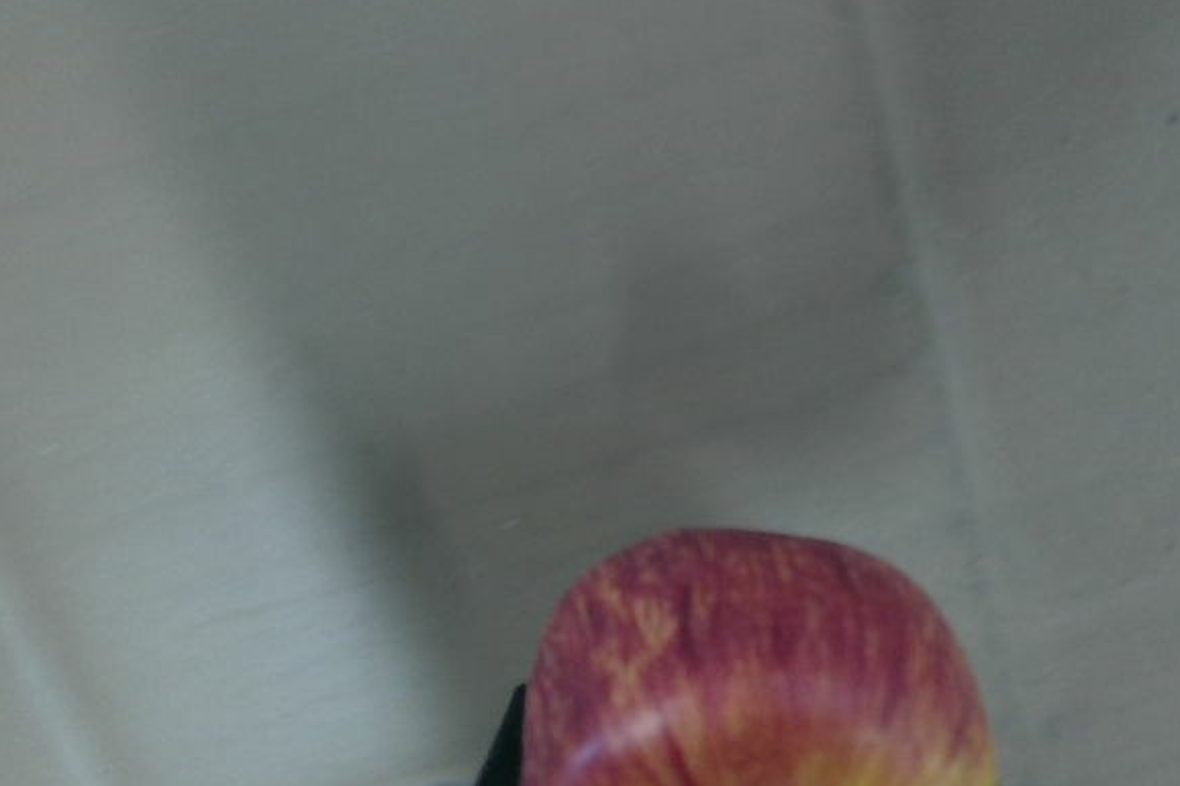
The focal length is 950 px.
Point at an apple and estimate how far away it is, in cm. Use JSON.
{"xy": [756, 738], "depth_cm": 10.2}
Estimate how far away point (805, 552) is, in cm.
12.0
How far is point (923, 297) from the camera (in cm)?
22.0
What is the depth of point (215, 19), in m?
0.20
